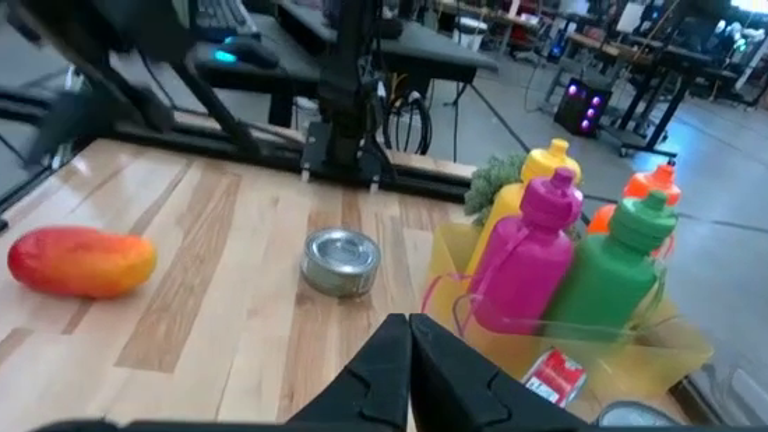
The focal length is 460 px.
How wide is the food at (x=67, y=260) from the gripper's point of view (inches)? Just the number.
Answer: 2.4
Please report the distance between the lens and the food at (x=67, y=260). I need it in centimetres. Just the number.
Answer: 38.7
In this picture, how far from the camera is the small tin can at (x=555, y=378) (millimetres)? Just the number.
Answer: 334
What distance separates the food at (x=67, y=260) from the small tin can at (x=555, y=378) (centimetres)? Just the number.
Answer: 40.8
